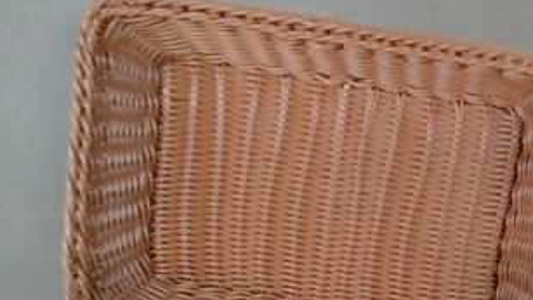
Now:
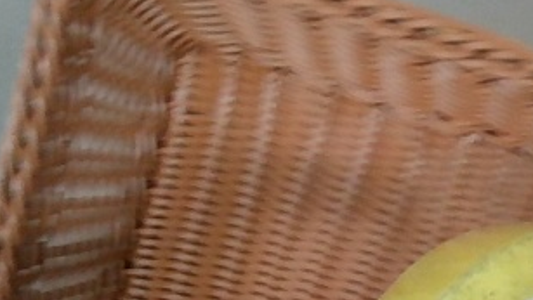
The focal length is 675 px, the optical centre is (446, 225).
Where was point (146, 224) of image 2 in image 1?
[159, 174]
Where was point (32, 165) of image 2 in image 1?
[88, 142]
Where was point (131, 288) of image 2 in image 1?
[156, 217]
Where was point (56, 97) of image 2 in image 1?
[94, 100]
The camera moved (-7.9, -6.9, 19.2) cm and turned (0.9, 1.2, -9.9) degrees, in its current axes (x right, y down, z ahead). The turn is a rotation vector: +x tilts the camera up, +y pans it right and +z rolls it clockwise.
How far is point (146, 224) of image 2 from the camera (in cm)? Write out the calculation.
Match in image 1: (159, 174)
Lens distortion: small
Without the rotation = (159, 174) rotated by (-0.9, -1.2, 9.9) degrees = (155, 134)
Shift in y = 134 - 224 = -90 px
Pixels from centre = 134 - 225 = -91 px
Depth = (focal length × move down - pixels from centre × move ahead) / shift = (675 × (-6.9) - (-91) × 19.2) / (-90) = (-4657.5 - (-1747.2)) / (-90) = -2910.3 / (-90) = 32.3 cm
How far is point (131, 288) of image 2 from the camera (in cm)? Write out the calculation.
Match in image 1: (156, 217)
Lens distortion: small
Without the rotation = (156, 217) rotated by (-0.9, -1.2, 9.9) degrees = (144, 176)
Shift in y = 176 - 288 = -112 px
Pixels from centre = 176 - 225 = -49 px
Depth = (focal length × move down - pixels from centre × move ahead) / shift = (675 × (-6.9) - (-49) × 19.2) / (-112) = (-4657.5 - (-940.8)) / (-112) = -3716.7 / (-112) = 33.2 cm
